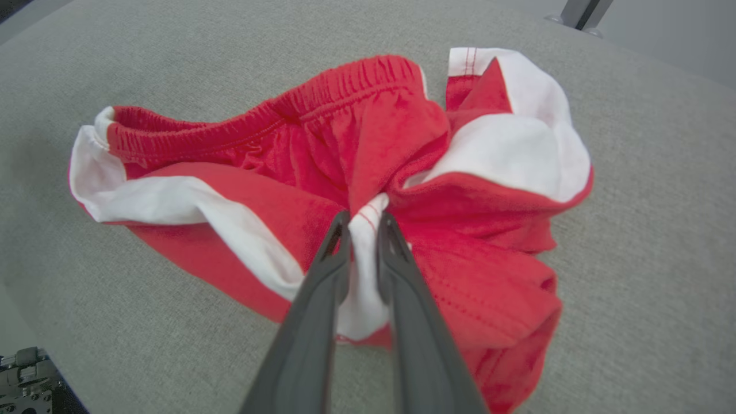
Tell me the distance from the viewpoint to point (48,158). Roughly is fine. About 0.21 metres.
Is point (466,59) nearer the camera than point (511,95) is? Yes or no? No.
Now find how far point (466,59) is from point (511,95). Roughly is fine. approx 0.05 metres
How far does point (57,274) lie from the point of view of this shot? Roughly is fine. It's about 0.17 metres away.
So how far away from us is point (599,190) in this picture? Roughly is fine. Somewhere near 0.17 metres.
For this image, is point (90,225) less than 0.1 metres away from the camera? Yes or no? No.
